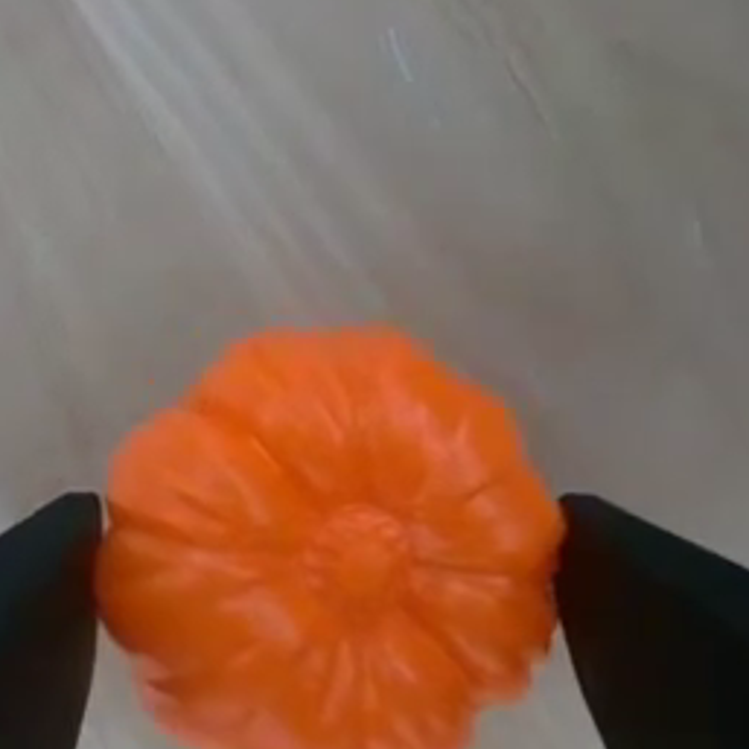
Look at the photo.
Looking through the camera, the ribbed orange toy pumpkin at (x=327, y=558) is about 9.5 centimeters away.
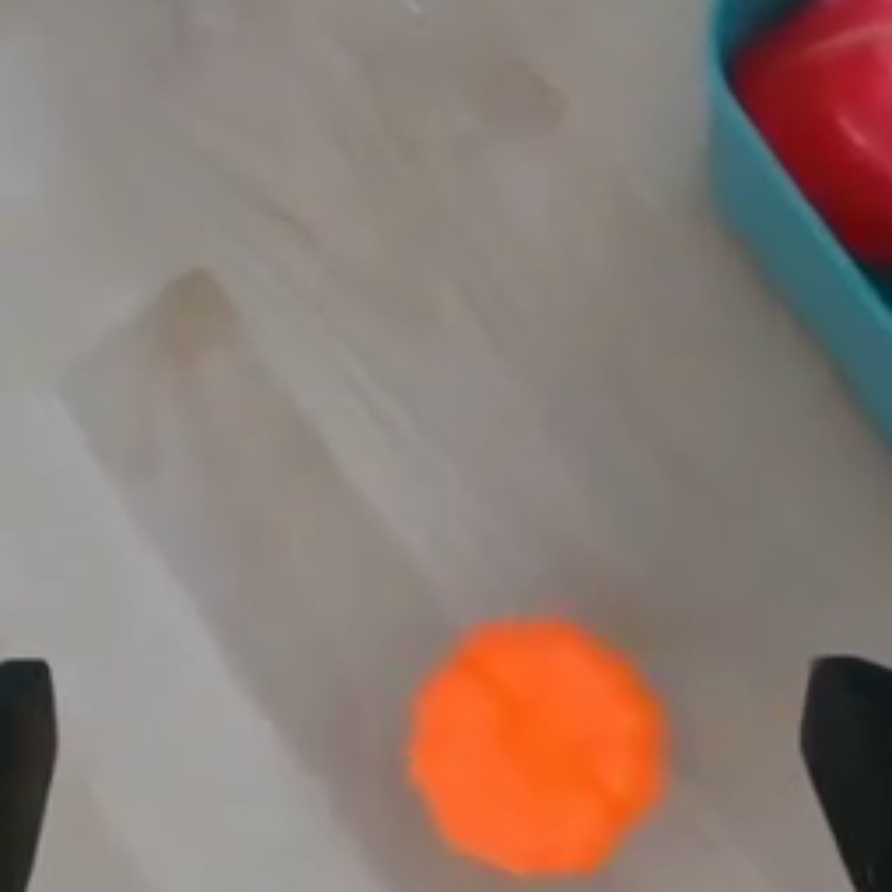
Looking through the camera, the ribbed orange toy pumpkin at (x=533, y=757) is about 22.1 centimeters away.
